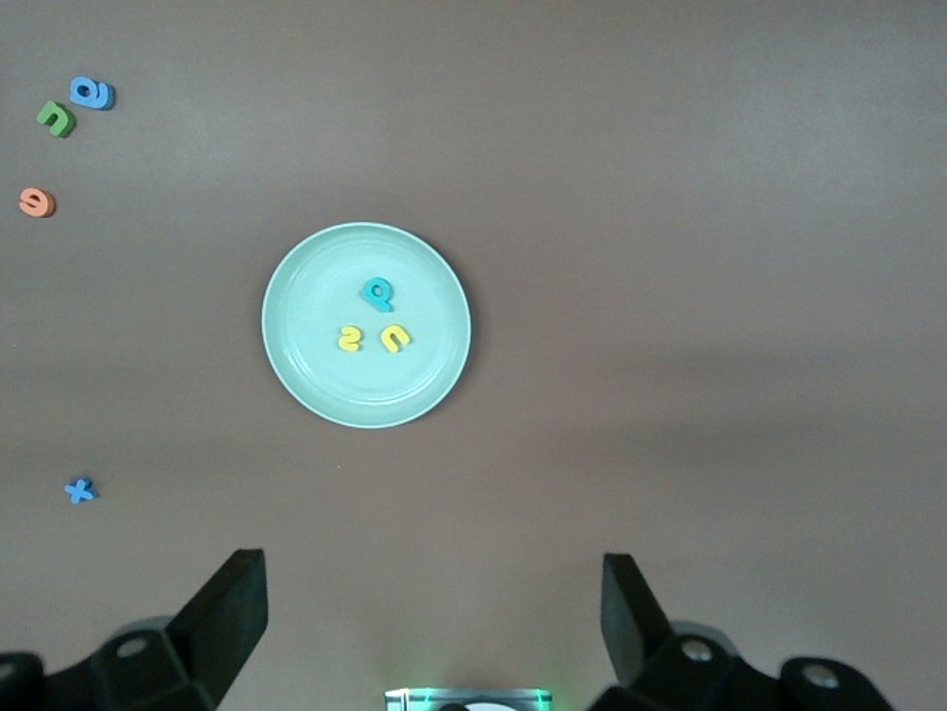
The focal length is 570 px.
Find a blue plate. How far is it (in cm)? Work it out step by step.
Location: (366, 277)
Opposite edges: (262, 325), (469, 325)
Size in pixels = 469 - 262 = 207 px
Actual size: about 19.9 cm
Depth = focal length * actual size / size in pixels = 570 * 19.9 / 207 = 54.8 cm
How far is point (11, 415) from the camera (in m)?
0.59
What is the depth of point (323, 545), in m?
0.63
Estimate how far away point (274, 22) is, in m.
0.51
